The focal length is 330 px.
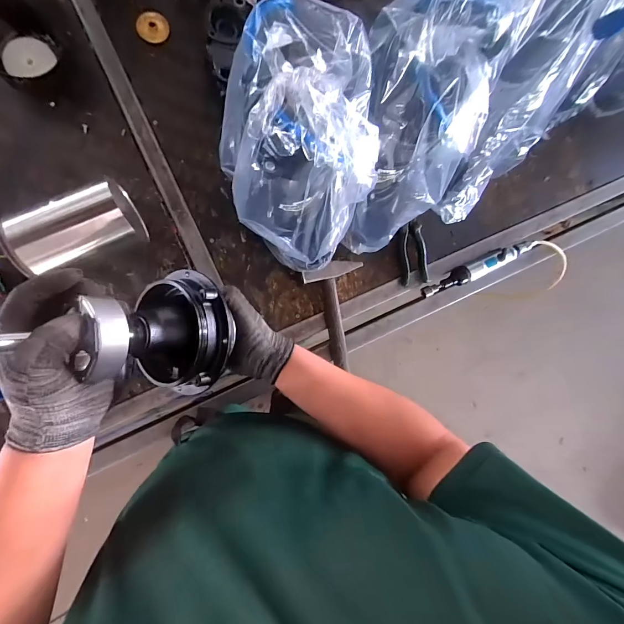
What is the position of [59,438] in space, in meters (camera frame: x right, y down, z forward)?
(-0.217, 0.109, 0.285)

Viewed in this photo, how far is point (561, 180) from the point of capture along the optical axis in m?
0.76

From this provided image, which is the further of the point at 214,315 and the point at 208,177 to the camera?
the point at 208,177

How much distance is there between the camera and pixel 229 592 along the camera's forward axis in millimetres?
220

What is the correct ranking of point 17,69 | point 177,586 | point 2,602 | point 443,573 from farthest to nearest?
point 17,69 > point 2,602 > point 177,586 > point 443,573

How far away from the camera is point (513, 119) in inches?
18.82

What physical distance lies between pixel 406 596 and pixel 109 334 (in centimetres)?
28.4

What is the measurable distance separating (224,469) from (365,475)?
14.2cm

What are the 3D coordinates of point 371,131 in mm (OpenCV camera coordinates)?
(57, -173, 318)

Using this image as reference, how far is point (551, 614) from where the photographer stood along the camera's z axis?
168 mm

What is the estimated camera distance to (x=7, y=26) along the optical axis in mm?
568

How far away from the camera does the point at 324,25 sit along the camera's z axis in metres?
0.28

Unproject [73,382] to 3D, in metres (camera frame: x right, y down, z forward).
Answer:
(-0.203, 0.060, 0.281)

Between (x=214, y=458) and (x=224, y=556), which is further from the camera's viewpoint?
(x=214, y=458)

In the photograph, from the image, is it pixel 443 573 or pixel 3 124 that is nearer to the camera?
pixel 443 573

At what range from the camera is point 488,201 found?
790mm

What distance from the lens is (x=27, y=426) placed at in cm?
27.3

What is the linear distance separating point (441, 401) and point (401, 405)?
1449 mm

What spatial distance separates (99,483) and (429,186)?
82.6 centimetres

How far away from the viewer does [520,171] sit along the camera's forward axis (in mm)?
813

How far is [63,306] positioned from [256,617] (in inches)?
11.53

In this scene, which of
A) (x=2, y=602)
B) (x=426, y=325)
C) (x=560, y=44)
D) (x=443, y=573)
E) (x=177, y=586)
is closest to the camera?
(x=443, y=573)

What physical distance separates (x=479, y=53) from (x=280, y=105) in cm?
22.0
